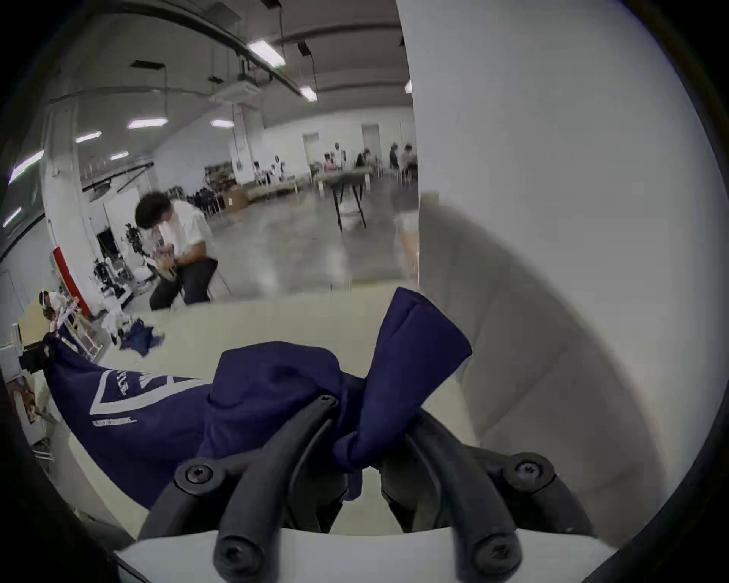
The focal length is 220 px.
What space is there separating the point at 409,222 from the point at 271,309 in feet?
7.944

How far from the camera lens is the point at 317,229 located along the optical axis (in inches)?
123.62

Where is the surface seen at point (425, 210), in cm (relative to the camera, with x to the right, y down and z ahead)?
(18.4, -24.8, 60.9)

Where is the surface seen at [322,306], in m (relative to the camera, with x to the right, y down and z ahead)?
(-0.161, 0.055, 0.827)

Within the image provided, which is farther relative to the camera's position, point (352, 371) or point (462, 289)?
point (352, 371)

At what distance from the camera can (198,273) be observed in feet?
3.582

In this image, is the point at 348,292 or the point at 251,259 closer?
the point at 348,292

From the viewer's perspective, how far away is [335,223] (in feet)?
10.778

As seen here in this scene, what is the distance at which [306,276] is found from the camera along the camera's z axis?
2.067 metres

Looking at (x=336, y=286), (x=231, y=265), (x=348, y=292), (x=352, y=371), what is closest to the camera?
(x=352, y=371)

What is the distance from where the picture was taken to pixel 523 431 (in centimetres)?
20.6

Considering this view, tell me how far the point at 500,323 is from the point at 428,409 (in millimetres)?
297

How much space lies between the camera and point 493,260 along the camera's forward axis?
303 millimetres

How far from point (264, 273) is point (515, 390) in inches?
96.92

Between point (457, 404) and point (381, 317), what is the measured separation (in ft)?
1.258

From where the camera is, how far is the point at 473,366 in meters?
0.391

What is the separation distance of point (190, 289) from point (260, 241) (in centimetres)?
232.6

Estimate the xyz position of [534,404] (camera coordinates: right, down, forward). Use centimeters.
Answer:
(21.6, 14.2, 19.4)

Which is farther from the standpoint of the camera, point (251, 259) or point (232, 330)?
point (251, 259)

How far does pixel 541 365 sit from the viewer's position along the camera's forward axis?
192 mm

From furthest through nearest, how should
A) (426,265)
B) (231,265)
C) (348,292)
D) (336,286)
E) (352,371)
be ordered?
(231,265) → (336,286) → (348,292) → (426,265) → (352,371)

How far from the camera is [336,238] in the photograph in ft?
9.004

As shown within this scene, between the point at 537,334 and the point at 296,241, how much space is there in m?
3.028
